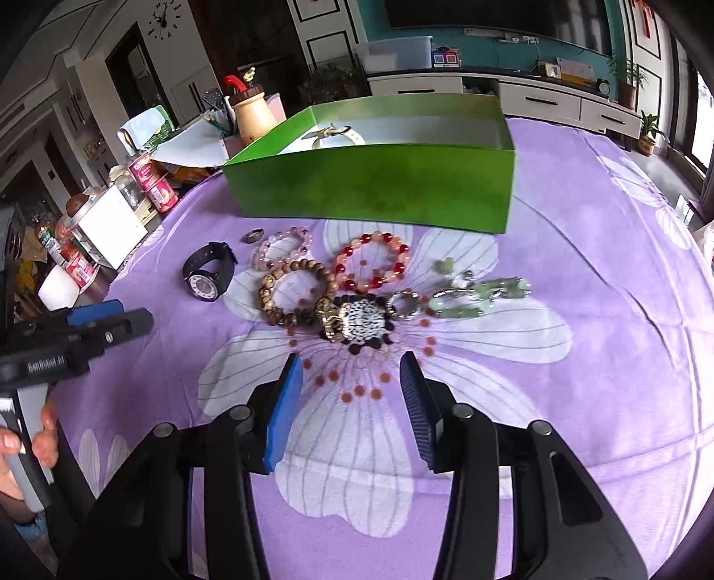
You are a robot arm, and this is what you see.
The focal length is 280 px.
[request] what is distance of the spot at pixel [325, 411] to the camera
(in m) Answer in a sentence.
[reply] The z-distance from the camera to the spot at pixel [325, 411] is 0.144 m.
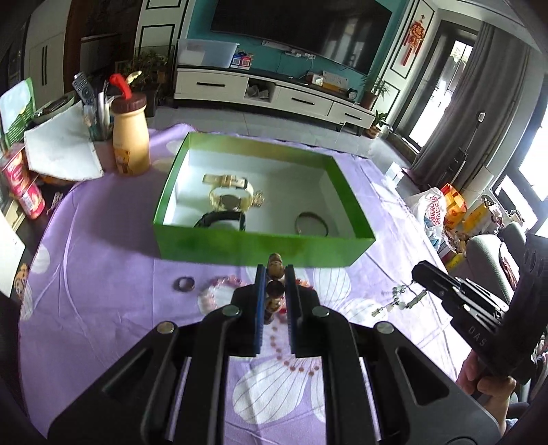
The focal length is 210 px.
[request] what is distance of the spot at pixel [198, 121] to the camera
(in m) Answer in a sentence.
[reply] The z-distance from the camera to the spot at pixel [198, 121] is 1.441 m.
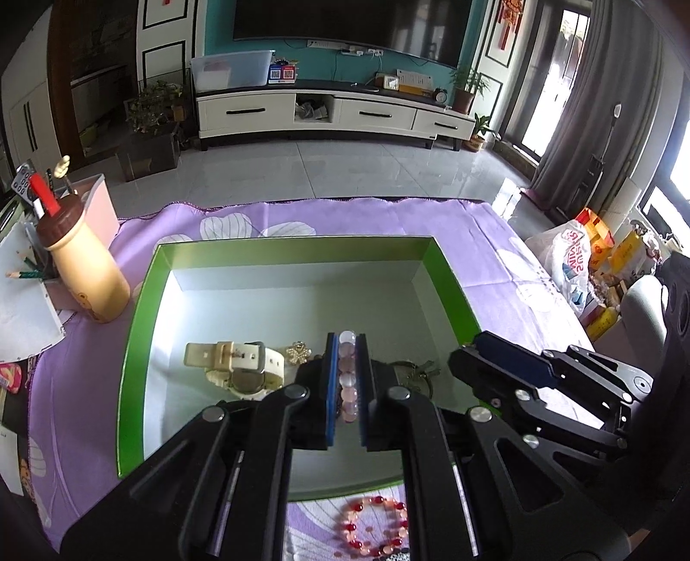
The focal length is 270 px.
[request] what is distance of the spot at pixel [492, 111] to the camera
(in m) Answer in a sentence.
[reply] The z-distance from the camera to the spot at pixel [492, 111] is 1.932 m.
